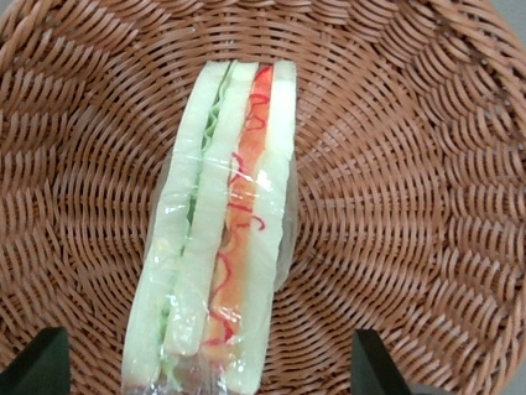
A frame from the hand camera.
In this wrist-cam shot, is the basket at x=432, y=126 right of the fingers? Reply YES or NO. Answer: YES.
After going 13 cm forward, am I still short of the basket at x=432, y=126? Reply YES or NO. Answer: NO.
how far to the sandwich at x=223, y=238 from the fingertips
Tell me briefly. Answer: 3.5 cm from the fingertips.
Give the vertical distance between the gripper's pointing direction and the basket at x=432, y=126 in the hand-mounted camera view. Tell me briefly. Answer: Approximately 6.6 cm up.
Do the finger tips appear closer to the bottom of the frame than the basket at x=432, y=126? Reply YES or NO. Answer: YES.
